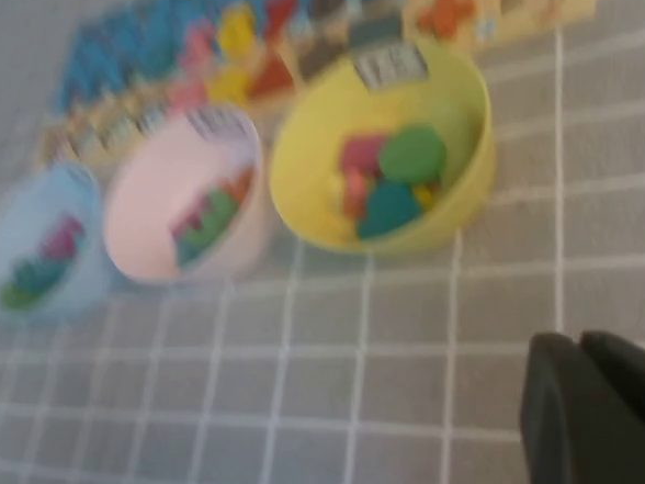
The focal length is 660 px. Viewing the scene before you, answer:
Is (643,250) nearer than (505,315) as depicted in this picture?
Yes

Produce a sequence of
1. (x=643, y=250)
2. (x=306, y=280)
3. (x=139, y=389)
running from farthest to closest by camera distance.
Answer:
(x=139, y=389)
(x=306, y=280)
(x=643, y=250)

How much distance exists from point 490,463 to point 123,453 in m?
0.225

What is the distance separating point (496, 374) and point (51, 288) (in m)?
0.333

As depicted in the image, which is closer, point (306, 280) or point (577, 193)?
point (577, 193)

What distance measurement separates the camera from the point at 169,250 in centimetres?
43.0

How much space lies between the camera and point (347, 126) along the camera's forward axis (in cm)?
37.9

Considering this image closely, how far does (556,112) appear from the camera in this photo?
32.7cm

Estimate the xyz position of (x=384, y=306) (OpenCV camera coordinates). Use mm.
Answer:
(31, 33, 336)

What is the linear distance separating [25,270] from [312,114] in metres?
0.267

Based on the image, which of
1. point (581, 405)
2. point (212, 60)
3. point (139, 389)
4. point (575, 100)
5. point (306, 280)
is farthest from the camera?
point (212, 60)

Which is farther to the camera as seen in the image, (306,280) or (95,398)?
(95,398)

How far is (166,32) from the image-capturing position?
1.763ft

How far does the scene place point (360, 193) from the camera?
34.4 cm

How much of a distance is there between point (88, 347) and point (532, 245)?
0.301 meters

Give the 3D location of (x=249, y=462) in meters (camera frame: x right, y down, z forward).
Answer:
(-0.038, 0.115, 0.345)

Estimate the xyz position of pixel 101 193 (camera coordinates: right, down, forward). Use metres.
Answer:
(-0.169, -0.037, 0.510)

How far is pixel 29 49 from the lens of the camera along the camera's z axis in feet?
2.198

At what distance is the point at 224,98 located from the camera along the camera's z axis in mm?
465

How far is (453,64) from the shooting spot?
1.062 ft

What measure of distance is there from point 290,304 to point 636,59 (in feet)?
0.691

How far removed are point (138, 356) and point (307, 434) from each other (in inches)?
5.55

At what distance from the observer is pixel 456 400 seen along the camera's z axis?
0.979 ft
